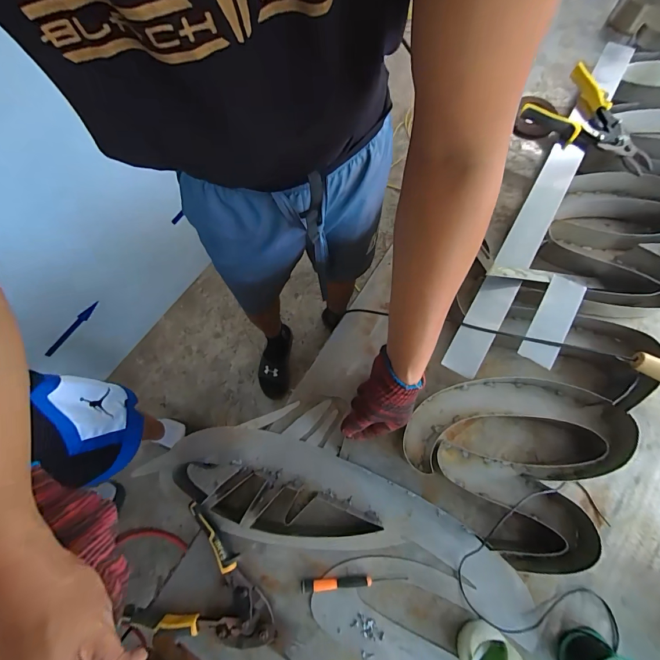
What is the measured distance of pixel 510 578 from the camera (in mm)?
474

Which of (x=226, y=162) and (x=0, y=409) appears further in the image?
(x=226, y=162)

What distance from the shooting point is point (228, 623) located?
0.453 metres

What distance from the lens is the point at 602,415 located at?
0.526 m

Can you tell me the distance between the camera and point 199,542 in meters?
0.502

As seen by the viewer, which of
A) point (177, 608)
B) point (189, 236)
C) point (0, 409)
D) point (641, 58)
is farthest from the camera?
point (189, 236)

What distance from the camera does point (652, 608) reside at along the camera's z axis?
1.507ft

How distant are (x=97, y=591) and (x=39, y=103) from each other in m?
1.034

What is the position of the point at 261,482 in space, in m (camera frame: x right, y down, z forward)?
(-0.103, 0.229, 0.515)

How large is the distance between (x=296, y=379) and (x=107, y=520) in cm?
99.7

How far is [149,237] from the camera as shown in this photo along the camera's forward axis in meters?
1.169

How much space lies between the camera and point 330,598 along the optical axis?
0.476 m

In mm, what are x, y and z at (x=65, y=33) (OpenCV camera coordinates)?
(-157, -175, 203)

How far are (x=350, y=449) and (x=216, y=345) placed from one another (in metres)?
0.997

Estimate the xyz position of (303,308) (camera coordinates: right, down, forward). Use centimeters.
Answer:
(-10.9, -8.9, 140.8)

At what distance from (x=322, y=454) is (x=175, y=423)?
90.3 centimetres

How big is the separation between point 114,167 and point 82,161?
93 millimetres

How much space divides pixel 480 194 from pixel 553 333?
32.7cm

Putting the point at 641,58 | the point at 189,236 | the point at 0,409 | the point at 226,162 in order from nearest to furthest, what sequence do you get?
1. the point at 0,409
2. the point at 226,162
3. the point at 641,58
4. the point at 189,236

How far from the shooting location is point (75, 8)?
0.193 meters

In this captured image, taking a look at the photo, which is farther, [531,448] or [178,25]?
[531,448]

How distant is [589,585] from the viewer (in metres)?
0.479

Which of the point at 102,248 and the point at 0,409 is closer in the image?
the point at 0,409
